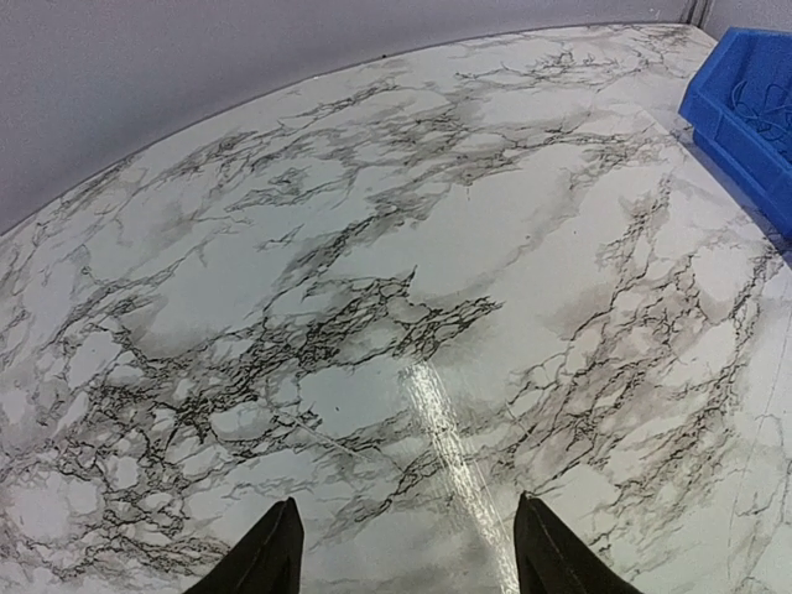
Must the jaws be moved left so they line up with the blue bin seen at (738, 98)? No.
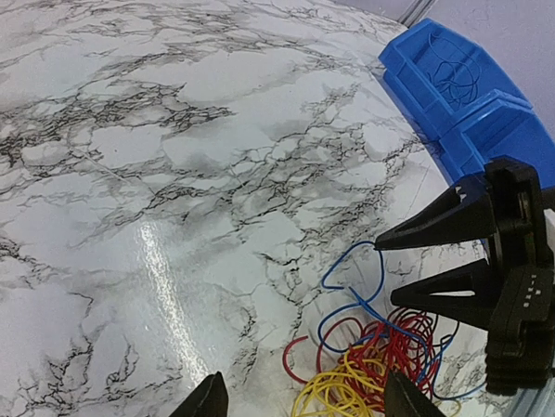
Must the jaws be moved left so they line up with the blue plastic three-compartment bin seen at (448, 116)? No.
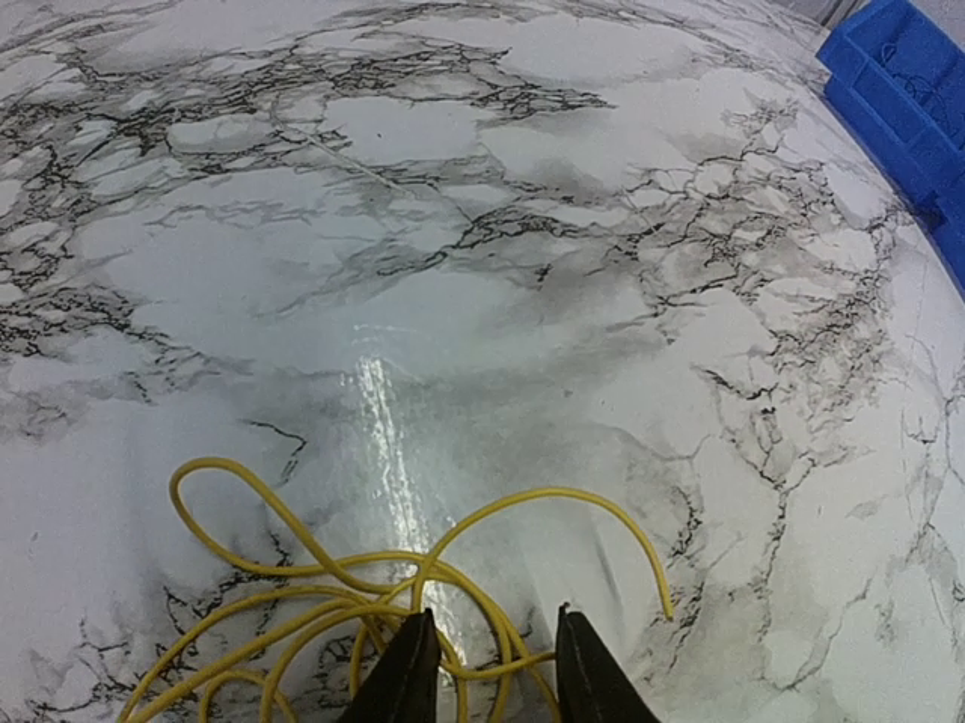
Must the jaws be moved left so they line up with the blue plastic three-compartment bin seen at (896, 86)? No.
